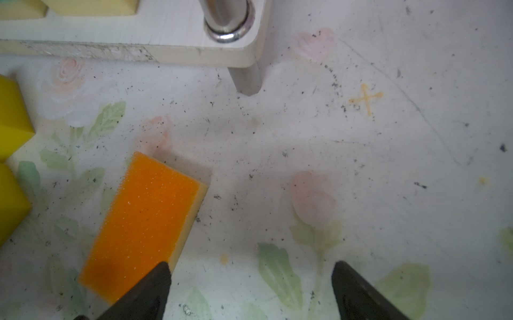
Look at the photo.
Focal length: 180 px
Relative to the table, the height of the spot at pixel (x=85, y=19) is 6.6 cm.
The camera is 15.5 cm above the table.
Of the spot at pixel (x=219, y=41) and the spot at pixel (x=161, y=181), the spot at pixel (x=219, y=41) is higher.
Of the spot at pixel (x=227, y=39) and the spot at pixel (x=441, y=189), the spot at pixel (x=227, y=39) is higher.
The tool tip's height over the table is 5.6 cm.
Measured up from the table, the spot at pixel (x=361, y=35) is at 0.0 cm.
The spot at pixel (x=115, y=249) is 1.8 cm above the table.
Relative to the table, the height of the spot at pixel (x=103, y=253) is 1.8 cm.
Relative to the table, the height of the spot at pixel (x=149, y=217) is 1.8 cm.
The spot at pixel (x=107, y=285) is 1.7 cm above the table.
